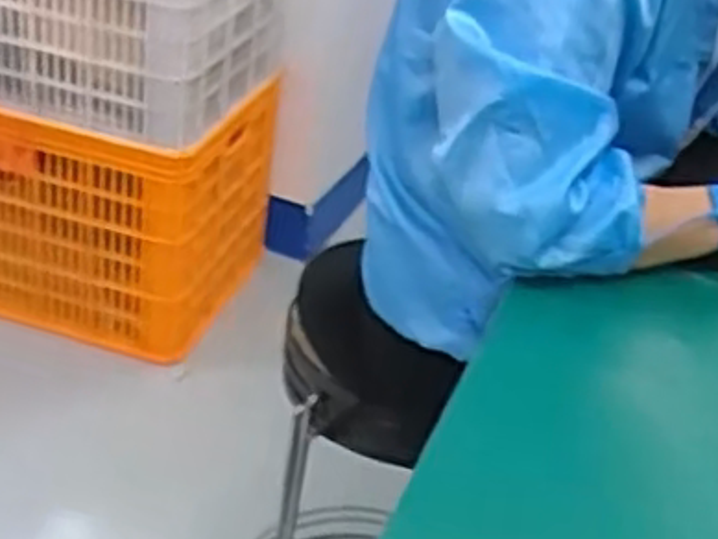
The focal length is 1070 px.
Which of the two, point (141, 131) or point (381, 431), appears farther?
point (141, 131)

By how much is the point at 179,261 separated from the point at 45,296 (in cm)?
27.7

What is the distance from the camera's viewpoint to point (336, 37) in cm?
185.3

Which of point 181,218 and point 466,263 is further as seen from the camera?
point 181,218

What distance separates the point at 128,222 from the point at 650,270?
42.38 inches

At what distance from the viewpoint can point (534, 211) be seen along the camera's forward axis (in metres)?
0.761

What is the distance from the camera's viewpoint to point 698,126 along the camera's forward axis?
100.5 cm

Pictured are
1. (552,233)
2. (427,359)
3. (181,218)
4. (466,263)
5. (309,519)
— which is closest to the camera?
(552,233)

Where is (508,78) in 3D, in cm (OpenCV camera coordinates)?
(10.4, -13.3, 74.0)

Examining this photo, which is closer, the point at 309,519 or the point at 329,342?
the point at 329,342

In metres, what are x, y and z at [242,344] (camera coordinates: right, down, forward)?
(-0.253, 0.162, 2.330)

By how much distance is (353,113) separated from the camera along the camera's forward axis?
1968 mm

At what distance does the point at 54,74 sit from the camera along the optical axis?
163.0cm

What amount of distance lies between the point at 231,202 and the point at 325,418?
2.751ft

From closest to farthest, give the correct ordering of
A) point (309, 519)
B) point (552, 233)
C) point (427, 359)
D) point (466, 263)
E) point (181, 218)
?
1. point (552, 233)
2. point (466, 263)
3. point (427, 359)
4. point (309, 519)
5. point (181, 218)

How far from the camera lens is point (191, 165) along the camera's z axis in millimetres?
1671

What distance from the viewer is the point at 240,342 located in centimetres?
232.8

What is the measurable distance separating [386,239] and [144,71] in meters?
0.765

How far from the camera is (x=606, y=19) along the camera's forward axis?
0.762m

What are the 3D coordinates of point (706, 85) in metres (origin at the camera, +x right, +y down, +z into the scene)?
(0.318, -0.168, 0.972)

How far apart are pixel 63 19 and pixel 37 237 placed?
391 millimetres

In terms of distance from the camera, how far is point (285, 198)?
2113 millimetres

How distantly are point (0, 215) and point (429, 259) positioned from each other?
109.9 centimetres
